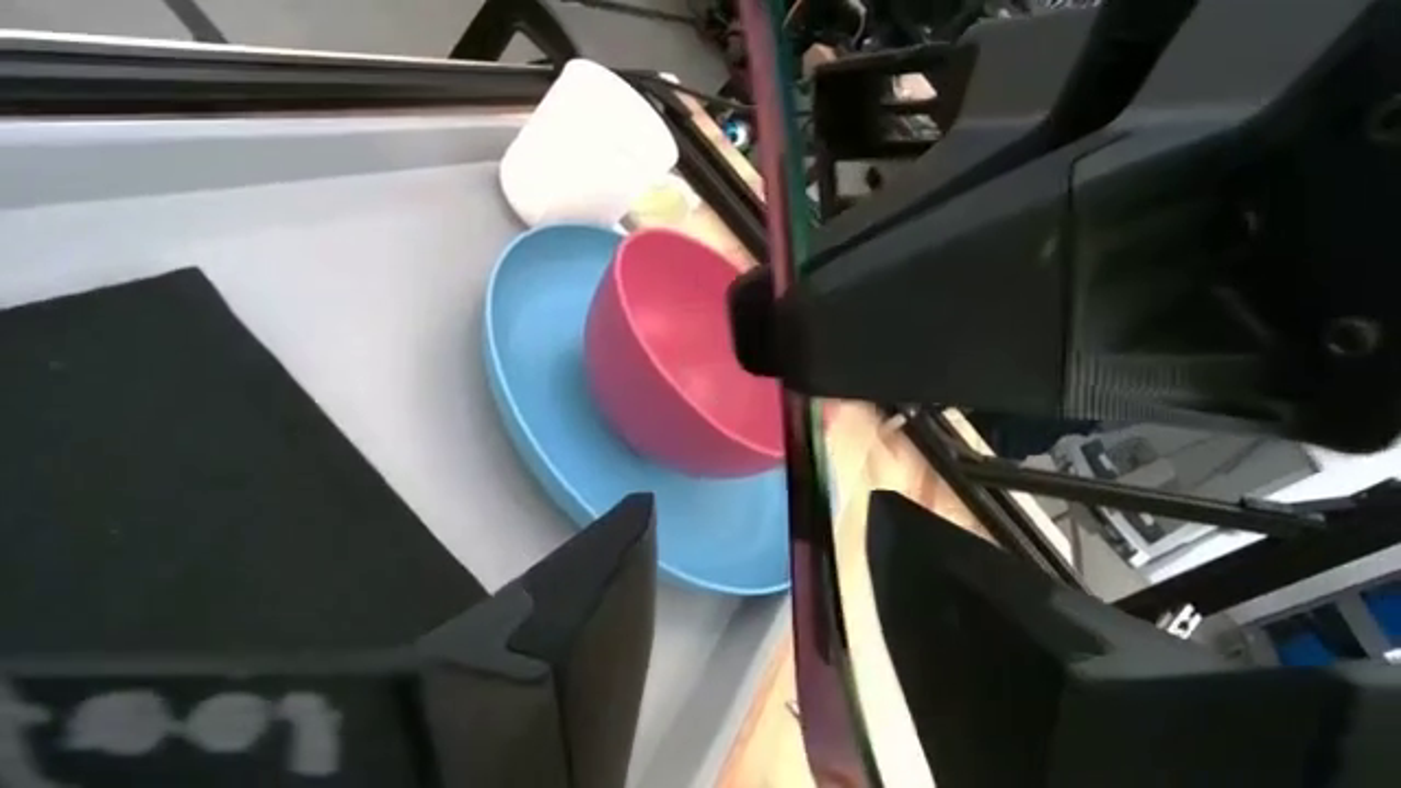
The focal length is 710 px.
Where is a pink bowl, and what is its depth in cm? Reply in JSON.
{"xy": [688, 406], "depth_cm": 32.2}
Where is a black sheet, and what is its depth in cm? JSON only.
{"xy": [211, 535], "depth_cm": 22.5}
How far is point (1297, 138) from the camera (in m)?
0.081
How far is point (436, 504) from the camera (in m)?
0.298
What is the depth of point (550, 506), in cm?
34.0
